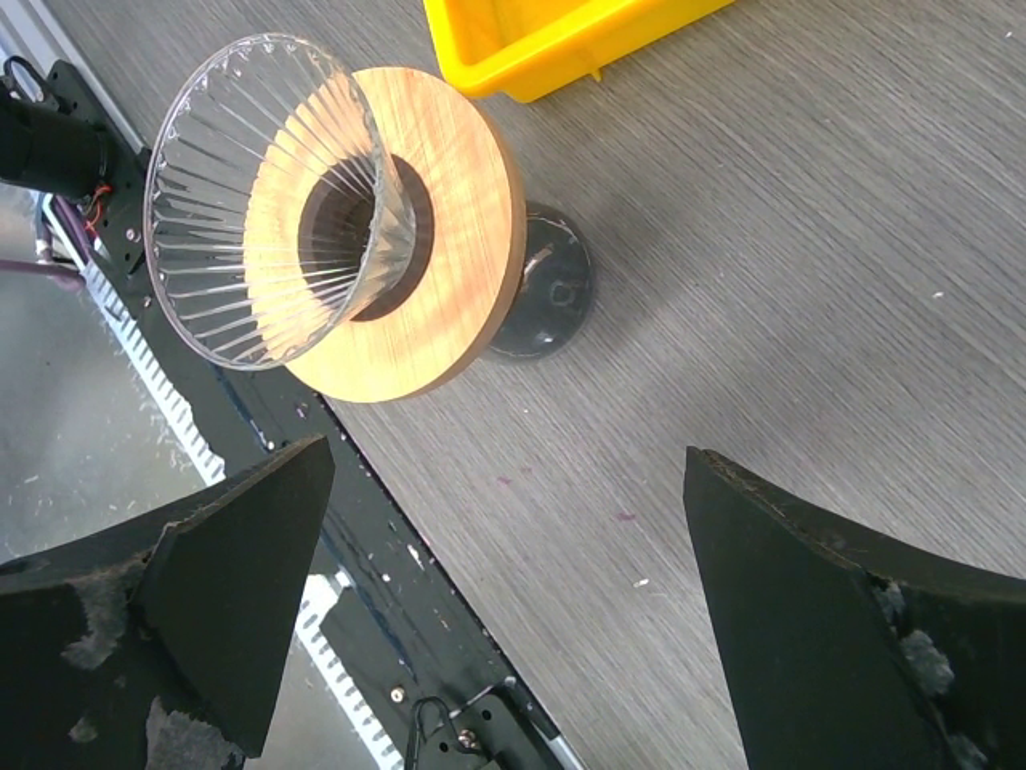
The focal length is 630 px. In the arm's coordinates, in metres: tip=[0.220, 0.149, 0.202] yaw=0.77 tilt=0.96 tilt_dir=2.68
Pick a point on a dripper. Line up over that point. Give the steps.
Dripper: pixel (265, 201)
Going straight down, the gripper lands at: (668, 423)
Error right in the picture ≈ -0.124 m
Error up in the picture ≈ 0.089 m
Picture right, in the arm's axes = (cos(yaw), sin(yaw)) = (cos(0.77), sin(0.77)) = (0.718, 0.696)
Picture up, in the arm's axes = (-sin(yaw), cos(yaw)) = (-0.696, 0.718)
Move = error right × picture right + error up × picture up = -0.124 × (0.718, 0.696) + 0.089 × (-0.696, 0.718) = (-0.151, -0.022) m
Goal = tip + move = (0.220, 0.149) + (-0.151, -0.022) = (0.069, 0.127) m
Length of the move = √((-0.151)² + (-0.022)²) = 0.153 m
Lined up already (within 0.02 m)? 0.153 ≥ 0.02, so no
